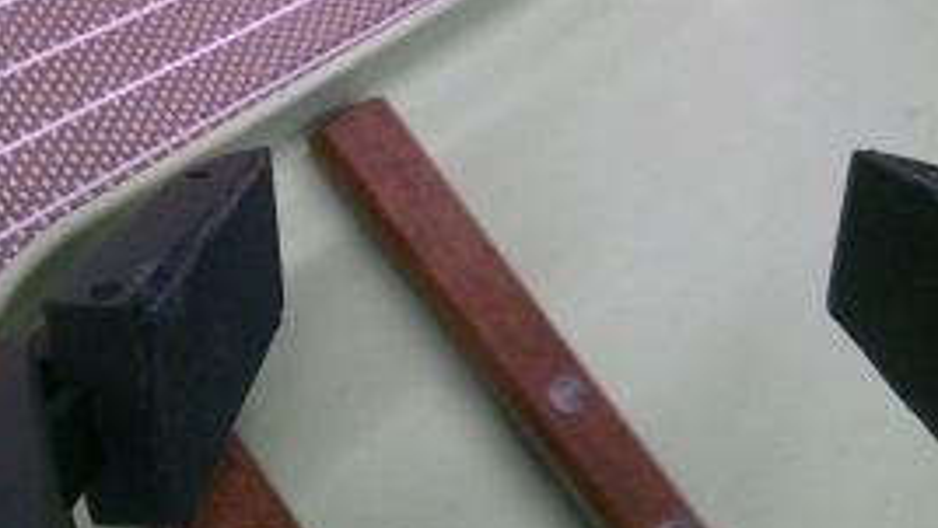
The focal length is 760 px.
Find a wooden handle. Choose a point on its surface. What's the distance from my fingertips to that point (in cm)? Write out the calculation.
Where the fingertips would meet: pixel (547, 199), depth ≈ 11.2 cm
Wooden handle: pixel (369, 152), depth ≈ 13.3 cm
Ahead = object depth - fingertip depth = 13.3 - 11.2 = 2.1 cm
Right of the fingertips ≈ -2.9 cm
Down from the fingertips ≈ -0.8 cm
Distance = √(ahead² + right² + down²) = √(2.1² + (-2.9)² + (-0.8)²) = 3.7 cm
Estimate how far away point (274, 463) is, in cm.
11.5
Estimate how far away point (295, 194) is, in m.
0.134
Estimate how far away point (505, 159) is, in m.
0.152
